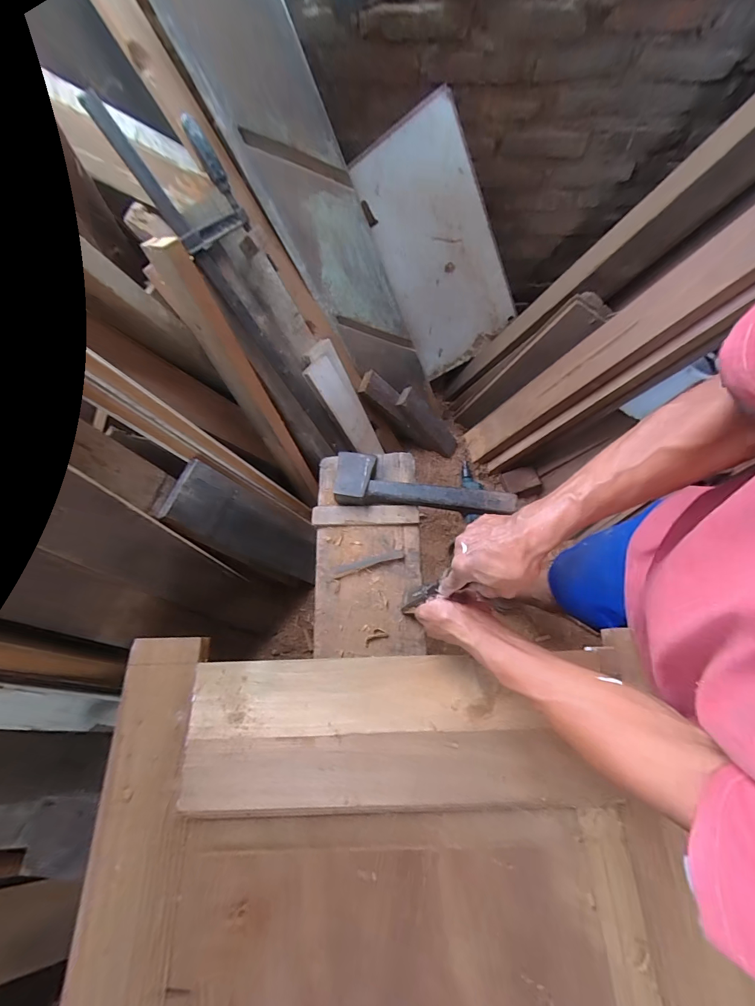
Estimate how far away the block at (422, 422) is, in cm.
127.7
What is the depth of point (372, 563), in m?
0.68
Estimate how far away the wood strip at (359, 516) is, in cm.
70.3
